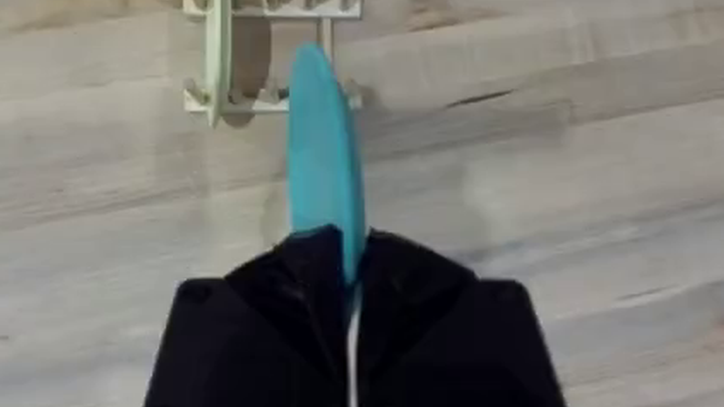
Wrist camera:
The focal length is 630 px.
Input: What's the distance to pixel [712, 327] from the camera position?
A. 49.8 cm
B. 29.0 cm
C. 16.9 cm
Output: A
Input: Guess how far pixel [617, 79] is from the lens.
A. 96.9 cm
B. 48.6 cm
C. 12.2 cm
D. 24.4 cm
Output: B
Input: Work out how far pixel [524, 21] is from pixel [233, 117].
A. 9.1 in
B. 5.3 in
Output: A
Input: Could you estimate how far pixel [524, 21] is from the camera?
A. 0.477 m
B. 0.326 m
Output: A
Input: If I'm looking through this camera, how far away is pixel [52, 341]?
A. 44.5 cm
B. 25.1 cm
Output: A
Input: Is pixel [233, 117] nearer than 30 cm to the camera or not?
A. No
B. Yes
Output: A
